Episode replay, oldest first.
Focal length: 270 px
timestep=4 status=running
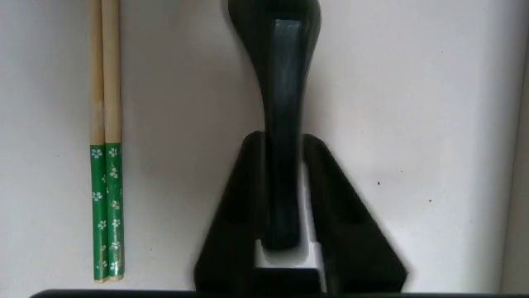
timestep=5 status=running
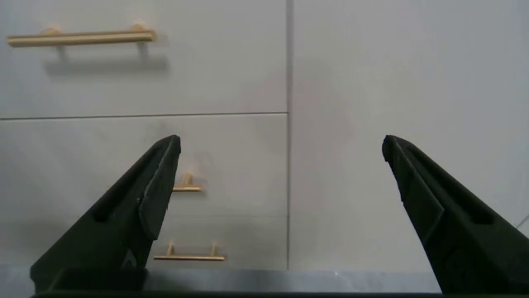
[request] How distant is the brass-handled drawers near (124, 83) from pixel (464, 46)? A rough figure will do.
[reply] 15 in
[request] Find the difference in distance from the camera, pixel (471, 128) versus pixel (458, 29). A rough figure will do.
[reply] 3 in
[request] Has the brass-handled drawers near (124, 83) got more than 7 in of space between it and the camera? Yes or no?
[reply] yes
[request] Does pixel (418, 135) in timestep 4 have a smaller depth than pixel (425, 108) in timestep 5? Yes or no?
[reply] yes
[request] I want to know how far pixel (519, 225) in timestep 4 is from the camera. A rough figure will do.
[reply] 7 in
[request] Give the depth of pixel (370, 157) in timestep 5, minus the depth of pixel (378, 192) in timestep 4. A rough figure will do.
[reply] 9 in
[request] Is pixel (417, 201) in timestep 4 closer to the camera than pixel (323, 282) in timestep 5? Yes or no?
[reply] yes
